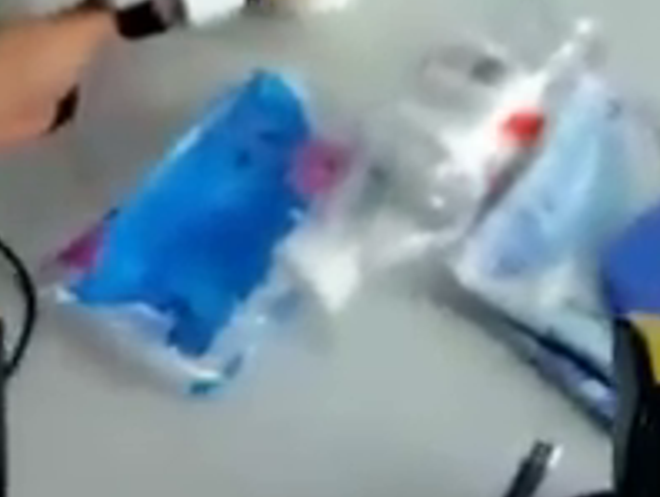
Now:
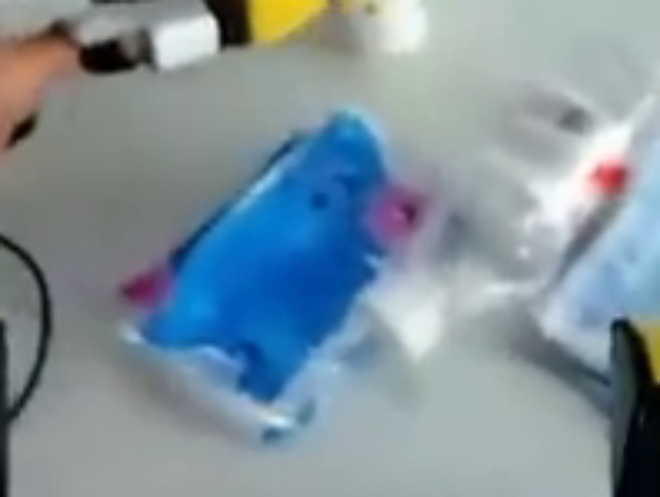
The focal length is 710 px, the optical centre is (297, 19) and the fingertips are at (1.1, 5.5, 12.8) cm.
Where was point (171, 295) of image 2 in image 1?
[102, 255]
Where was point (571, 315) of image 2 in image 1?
[488, 263]
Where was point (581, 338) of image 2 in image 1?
[498, 286]
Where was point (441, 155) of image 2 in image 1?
[362, 109]
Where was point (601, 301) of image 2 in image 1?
[519, 250]
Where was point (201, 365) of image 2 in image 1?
[132, 321]
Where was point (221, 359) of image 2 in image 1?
[152, 316]
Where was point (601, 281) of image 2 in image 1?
[518, 230]
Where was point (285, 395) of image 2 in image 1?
[212, 348]
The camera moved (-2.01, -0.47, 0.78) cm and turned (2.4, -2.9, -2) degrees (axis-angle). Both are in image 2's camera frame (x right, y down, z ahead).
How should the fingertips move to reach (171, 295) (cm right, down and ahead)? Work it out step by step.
In image 1: (102, 255)
Lens distortion: too large to triangulate
Depth ~ 25.1 cm
Right of the camera ~ -4.8 cm
Down from the camera ~ 10.4 cm
Offset = (right, down, depth) - fingertips = (-4.8, 10.4, 25.1) - (1.1, 5.5, 12.8) = (-5.9, 4.9, 12.3) cm
If I closed now, would that point be between the fingertips? no
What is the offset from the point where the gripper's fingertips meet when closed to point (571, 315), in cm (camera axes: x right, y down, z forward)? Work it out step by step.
In image 1: (488, 263)
Lens distortion: too large to triangulate
Depth ~ 22.2 cm
Right of the camera ~ 9.7 cm
Down from the camera ~ 10.4 cm
Offset = (right, down, depth) - fingertips = (9.7, 10.4, 22.2) - (1.1, 5.5, 12.8) = (8.6, 4.9, 9.4) cm
If I closed now, would that point be between the fingertips? no
